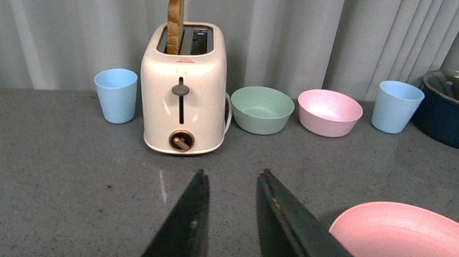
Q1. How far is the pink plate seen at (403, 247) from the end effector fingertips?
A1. ~413 millimeters

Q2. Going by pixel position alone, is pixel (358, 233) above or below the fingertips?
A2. below

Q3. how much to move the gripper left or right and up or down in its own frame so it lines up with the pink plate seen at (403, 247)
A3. right 242 millimeters, down 277 millimeters

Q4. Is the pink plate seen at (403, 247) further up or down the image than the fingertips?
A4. down

